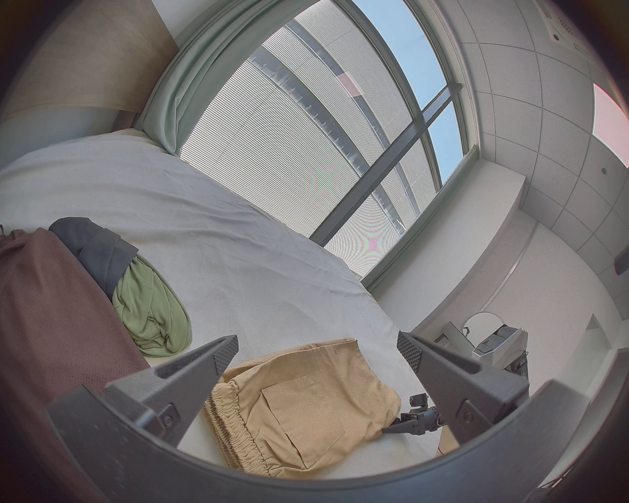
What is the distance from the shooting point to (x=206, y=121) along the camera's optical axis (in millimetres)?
717

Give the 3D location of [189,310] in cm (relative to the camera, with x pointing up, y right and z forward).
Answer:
(-10.0, -21.0, 23.8)

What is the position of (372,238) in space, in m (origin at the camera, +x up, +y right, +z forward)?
(0.149, 0.667, 1.870)

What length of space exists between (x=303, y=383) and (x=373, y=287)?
6.728ft

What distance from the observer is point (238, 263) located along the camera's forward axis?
0.45 m

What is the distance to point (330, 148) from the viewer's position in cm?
119.7

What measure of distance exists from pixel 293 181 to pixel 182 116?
0.84m

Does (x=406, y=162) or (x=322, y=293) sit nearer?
(x=322, y=293)

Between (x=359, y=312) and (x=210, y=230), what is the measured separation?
75.0 cm

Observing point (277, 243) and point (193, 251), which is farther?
point (277, 243)

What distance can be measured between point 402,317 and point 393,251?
32.22 inches

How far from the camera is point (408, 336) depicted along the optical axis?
8.4 centimetres

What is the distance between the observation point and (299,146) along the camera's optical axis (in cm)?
108.5

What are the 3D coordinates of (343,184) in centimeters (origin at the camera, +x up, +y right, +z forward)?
(59.9, 26.0, 145.6)

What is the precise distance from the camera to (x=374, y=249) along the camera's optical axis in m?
1.98

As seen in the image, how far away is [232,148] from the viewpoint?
0.89 meters

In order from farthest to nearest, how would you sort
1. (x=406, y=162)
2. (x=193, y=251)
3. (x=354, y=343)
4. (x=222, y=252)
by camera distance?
(x=406, y=162), (x=354, y=343), (x=222, y=252), (x=193, y=251)

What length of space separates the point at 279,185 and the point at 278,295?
96.5cm

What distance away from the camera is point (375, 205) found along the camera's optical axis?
1.62m

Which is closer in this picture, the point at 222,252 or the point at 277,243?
the point at 222,252

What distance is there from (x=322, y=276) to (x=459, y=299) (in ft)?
7.71

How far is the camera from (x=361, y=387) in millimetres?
362

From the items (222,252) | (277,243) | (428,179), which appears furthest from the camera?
(428,179)
